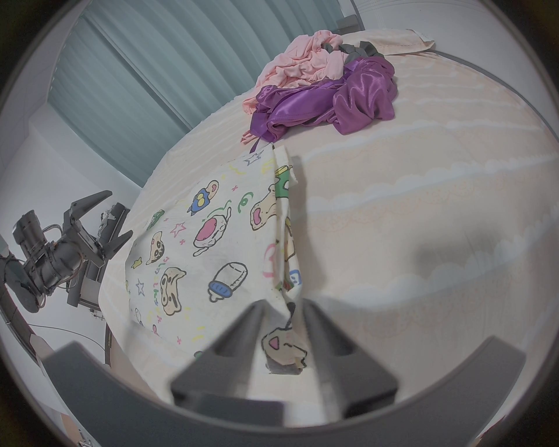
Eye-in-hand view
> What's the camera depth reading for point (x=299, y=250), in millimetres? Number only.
120
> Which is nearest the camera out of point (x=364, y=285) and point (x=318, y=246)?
point (x=364, y=285)
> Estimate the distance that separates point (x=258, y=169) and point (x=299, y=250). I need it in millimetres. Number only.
85
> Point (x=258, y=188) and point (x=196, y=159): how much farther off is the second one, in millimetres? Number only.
276
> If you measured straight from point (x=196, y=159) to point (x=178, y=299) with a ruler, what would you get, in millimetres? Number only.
429
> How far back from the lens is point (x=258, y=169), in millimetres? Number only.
140
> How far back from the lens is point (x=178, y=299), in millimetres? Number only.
102
